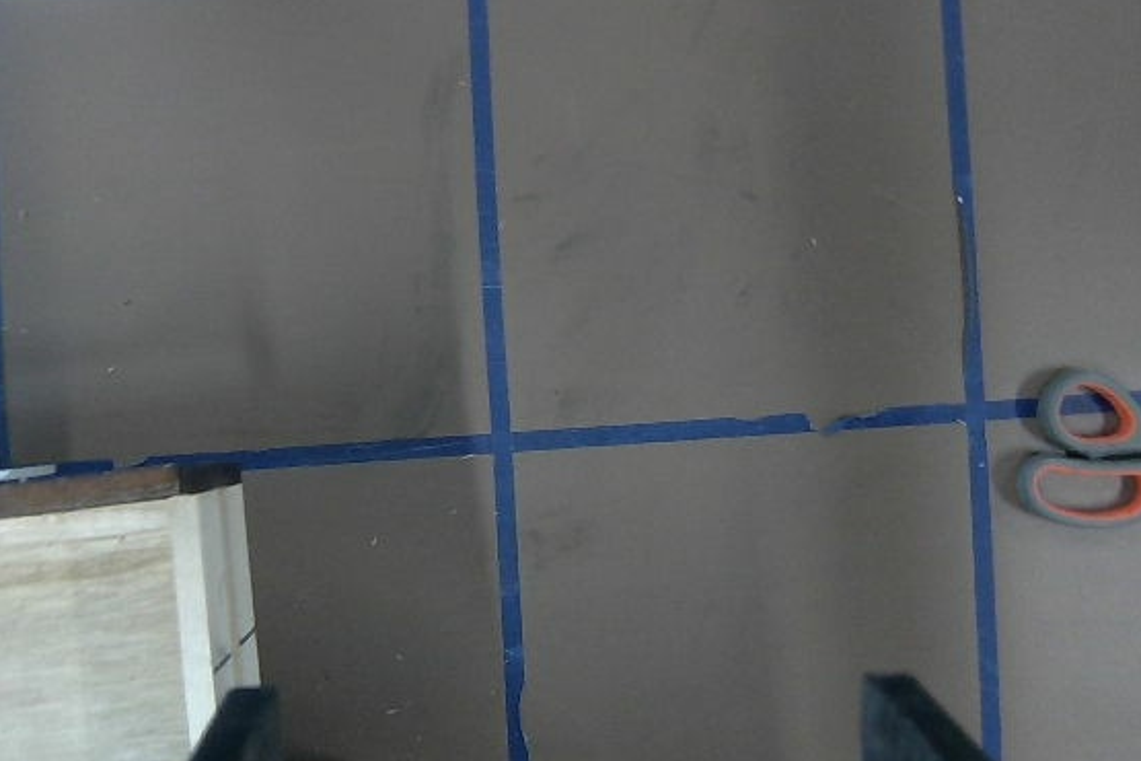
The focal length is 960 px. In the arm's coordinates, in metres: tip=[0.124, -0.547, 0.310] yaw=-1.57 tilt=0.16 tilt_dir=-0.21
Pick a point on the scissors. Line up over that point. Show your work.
Scissors: at (1113, 455)
Where the gripper would land: (503, 508)
Offset right in the image ≈ 0.309 m
Offset up in the image ≈ 0.019 m
Image right, in the arm's axes = (cos(yaw), sin(yaw)) = (cos(-1.57), sin(-1.57)) = (0.001, -1.000)
Image up, in the arm's axes = (-sin(yaw), cos(yaw)) = (1.000, 0.001)
Move = offset right × image right + offset up × image up = 0.309 × (0.001, -1.000) + 0.019 × (1.000, 0.001) = (0.019, -0.309) m
New position = tip + move = (0.124, -0.547) + (0.019, -0.309) = (0.143, -0.856) m
Length of the move = √(0.019² + (-0.309)²) = 0.310 m
Lined up before moving (within 0.02 m)? 0.310 ≥ 0.02, so no
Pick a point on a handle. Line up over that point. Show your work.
Handle: at (1098, 383)
Where the gripper would land: (503, 508)
Offset right in the image ≈ 0.297 m
Offset up in the image ≈ 0.055 m
Image right, in the arm's axes = (cos(yaw), sin(yaw)) = (cos(-1.57), sin(-1.57)) = (0.001, -1.000)
Image up, in the arm's axes = (-sin(yaw), cos(yaw)) = (1.000, 0.001)
Move = offset right × image right + offset up × image up = 0.297 × (0.001, -1.000) + 0.055 × (1.000, 0.001) = (0.055, -0.297) m
New position = tip + move = (0.124, -0.547) + (0.055, -0.297) = (0.179, -0.844) m
Length of the move = √(0.055² + (-0.297)²) = 0.302 m
Lined up before moving (within 0.02 m)? 0.302 ≥ 0.02, so no
